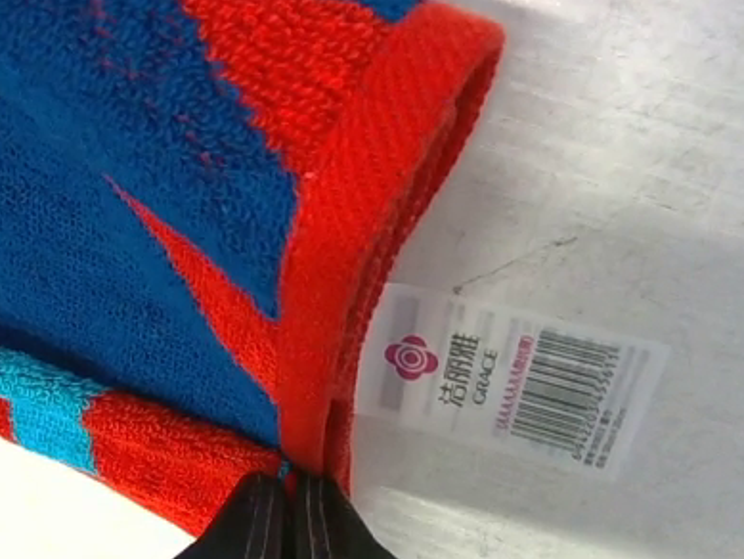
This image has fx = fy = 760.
fingertips → the white barcode label (millimetres) ... 52
